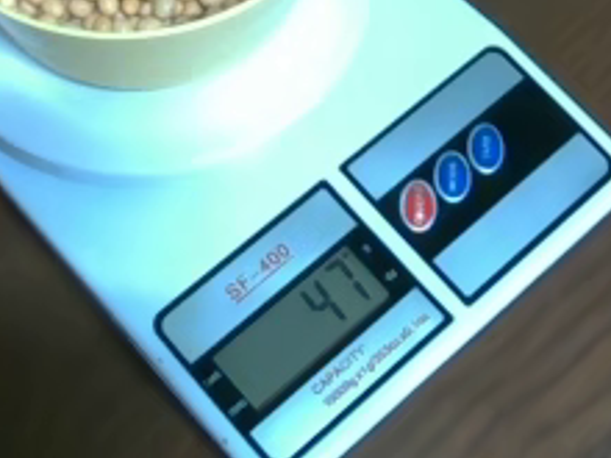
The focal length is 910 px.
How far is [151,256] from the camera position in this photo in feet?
0.842

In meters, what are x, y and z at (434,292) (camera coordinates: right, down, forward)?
(0.036, 0.018, 0.266)

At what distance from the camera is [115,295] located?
0.252 m

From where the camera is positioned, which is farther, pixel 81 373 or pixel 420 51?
pixel 420 51

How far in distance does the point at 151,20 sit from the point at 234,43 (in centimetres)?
3.2

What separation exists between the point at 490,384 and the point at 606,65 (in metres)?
0.122

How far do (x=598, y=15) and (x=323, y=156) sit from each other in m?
0.123

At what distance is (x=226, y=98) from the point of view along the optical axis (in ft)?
0.845

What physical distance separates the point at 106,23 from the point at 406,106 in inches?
3.72

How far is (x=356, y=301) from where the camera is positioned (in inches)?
10.28

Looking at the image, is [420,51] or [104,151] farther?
[420,51]

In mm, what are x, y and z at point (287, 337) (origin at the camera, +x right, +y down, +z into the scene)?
(-6, 30, 255)

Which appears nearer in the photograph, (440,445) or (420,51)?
(440,445)

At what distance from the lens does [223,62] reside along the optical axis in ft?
0.810

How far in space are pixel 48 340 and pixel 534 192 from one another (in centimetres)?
15.3

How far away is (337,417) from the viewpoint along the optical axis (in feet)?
0.818

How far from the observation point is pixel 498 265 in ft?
0.889

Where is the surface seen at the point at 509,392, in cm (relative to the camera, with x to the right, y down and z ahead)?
(5.9, 4.8, 27.2)

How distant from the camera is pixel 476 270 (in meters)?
0.270

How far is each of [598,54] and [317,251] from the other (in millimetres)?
130

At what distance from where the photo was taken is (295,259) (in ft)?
0.861
